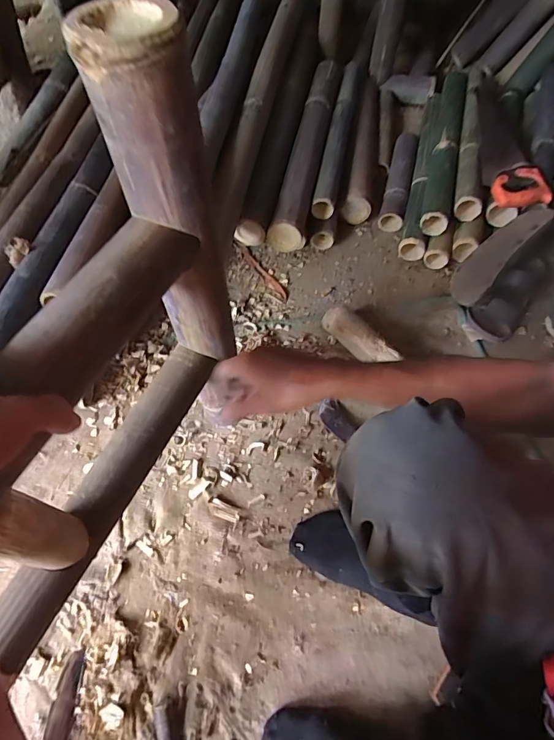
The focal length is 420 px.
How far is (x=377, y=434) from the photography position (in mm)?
299

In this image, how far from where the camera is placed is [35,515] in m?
0.365

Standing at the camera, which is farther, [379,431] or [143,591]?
[143,591]

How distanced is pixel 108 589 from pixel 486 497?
604 mm

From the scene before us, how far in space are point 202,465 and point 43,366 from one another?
18.53 inches

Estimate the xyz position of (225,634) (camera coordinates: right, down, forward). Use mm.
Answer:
(-76, 387, 619)

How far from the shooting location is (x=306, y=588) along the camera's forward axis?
0.646m

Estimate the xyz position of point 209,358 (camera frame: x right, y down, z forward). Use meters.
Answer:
(-0.092, -0.016, 0.579)

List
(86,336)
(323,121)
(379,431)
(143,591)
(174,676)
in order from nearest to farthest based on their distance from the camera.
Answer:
(379,431)
(86,336)
(174,676)
(143,591)
(323,121)

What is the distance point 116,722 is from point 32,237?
2.556 feet

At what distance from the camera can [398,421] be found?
0.292 m

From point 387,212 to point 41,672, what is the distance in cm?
108.6

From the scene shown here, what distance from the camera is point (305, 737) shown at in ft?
1.745

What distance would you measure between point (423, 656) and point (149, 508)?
0.470 metres

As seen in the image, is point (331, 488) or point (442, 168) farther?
point (442, 168)

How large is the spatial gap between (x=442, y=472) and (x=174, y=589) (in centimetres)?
53.7

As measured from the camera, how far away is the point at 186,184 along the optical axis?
0.362 m

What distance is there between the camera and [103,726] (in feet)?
1.824

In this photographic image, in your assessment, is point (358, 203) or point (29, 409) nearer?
point (29, 409)

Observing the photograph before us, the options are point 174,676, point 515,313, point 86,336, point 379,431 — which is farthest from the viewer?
point 515,313

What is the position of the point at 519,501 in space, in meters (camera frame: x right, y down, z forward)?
(0.160, 0.087, 0.279)

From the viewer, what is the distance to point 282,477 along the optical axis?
740 mm

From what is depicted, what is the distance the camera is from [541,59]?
3.943 ft
